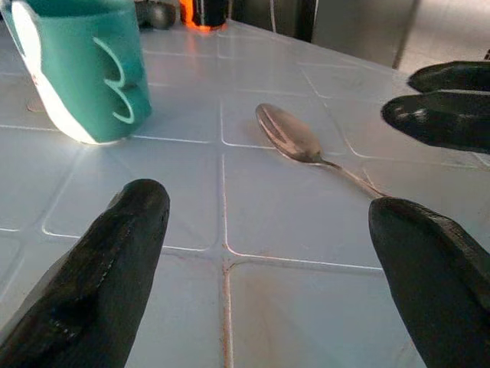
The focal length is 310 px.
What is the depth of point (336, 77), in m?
0.379
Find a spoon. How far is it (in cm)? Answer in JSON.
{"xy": [298, 142], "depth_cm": 23.6}
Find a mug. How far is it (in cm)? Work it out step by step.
Location: (85, 70)
Edges: (31, 75), (142, 57)
Size in pixels = √((142 - 31)² + (75 - 57)²) = 112 px
Physical size ≈ 7.3 cm
Depth = focal length × physical size / size in pixels = 310 × 7.3 / 112 = 20.2 cm
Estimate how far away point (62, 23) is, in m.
0.176
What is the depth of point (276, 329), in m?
0.141
